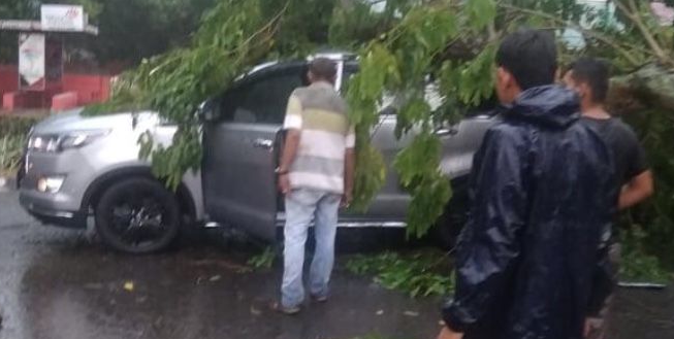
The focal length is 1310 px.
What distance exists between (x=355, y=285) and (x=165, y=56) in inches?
87.0

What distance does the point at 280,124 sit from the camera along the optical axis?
9861 millimetres

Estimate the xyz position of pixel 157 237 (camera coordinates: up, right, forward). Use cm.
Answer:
(-54, -141, 1035)

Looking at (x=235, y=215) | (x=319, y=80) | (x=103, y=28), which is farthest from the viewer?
(x=103, y=28)

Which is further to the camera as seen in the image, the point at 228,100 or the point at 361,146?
the point at 228,100

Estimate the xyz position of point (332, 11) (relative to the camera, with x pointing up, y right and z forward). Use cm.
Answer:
(109, -3, 909)

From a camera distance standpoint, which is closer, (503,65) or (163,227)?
(503,65)

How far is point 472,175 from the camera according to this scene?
4334 millimetres

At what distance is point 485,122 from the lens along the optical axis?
10.1m

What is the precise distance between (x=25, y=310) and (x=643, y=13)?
14.7 feet

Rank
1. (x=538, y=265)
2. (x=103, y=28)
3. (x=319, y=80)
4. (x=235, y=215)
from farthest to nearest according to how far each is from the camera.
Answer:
(x=103, y=28) > (x=235, y=215) > (x=319, y=80) > (x=538, y=265)

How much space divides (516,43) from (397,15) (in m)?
4.46

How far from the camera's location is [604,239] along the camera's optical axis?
437 centimetres

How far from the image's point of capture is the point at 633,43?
8.47 m

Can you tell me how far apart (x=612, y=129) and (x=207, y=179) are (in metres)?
4.59

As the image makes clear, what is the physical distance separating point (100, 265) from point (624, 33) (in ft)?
14.2

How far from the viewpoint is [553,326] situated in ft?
13.9

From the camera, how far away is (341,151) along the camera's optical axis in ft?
27.0

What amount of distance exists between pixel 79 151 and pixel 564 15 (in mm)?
3958

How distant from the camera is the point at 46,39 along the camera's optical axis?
26.9 metres

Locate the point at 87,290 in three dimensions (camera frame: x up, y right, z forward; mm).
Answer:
(-849, -1755, 9239)

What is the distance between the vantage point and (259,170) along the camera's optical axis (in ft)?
31.2

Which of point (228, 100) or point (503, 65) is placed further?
point (228, 100)
